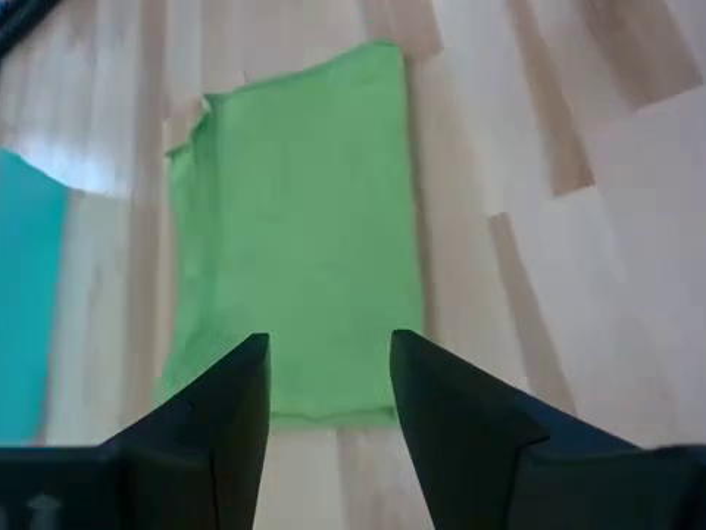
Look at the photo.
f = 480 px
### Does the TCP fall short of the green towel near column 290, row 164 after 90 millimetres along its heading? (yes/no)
yes

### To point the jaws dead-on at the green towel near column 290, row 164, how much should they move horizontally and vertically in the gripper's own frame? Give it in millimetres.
7 millimetres left, then 16 millimetres up

